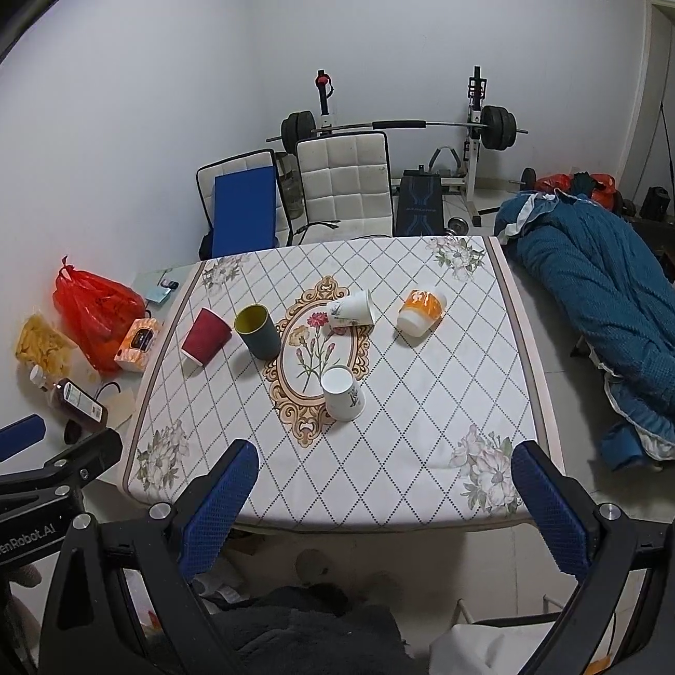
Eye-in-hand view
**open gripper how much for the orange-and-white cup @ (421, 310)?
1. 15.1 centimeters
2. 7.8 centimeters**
2.

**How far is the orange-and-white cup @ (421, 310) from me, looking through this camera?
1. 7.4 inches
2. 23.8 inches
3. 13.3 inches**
2.

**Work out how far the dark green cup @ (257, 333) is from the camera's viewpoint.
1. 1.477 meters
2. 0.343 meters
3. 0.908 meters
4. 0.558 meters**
4.

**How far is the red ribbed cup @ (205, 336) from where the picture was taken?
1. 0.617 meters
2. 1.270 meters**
1.

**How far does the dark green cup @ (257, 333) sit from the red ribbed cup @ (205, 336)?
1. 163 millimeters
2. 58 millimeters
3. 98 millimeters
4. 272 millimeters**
1.

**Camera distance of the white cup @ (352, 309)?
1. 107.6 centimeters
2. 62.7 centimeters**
2.

